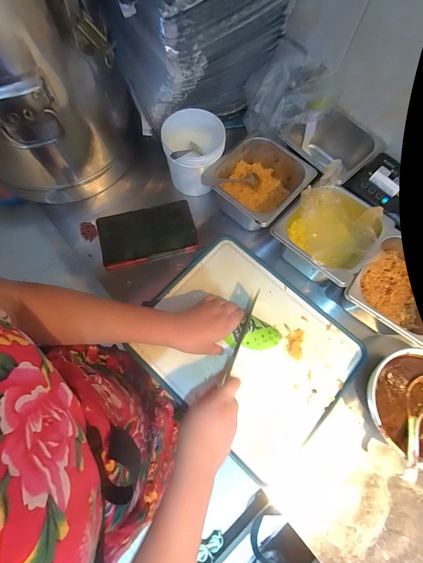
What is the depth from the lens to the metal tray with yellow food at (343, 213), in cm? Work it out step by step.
Edges: (336, 160), (344, 287)
Actual size parallel to the image plane: about 24.6 cm
Size in the image = sqrt((344 - 336)^2 + (287 - 160)^2) = 127 px
Focal length: about 270 px
Depth = focal length * actual size / size in the image = 270 * 24.6 / 127 = 52.3 cm
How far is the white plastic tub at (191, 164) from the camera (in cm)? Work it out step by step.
Edges: (193, 108), (193, 197)
Actual size parallel to the image plane: about 18.7 cm
Size in the image = 197 - 108 = 89 px
Depth = focal length * actual size / size in the image = 270 * 18.7 / 89 = 56.7 cm
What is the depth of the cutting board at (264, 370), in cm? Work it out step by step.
Edges: (176, 277), (321, 424)
Actual size parallel to the image plane: about 38.1 cm
Size in the image = sqrt((321 - 176)^2 + (424 - 277)^2) = 206 px
Depth = focal length * actual size / size in the image = 270 * 38.1 / 206 = 49.9 cm
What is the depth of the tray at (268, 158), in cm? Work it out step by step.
Edges: (285, 149), (224, 213)
Actual size parallel to the image plane: about 18.2 cm
Size in the image = sqrt((285 - 224)^2 + (213 - 149)^2) = 88 px
Depth = focal length * actual size / size in the image = 270 * 18.2 / 88 = 55.8 cm
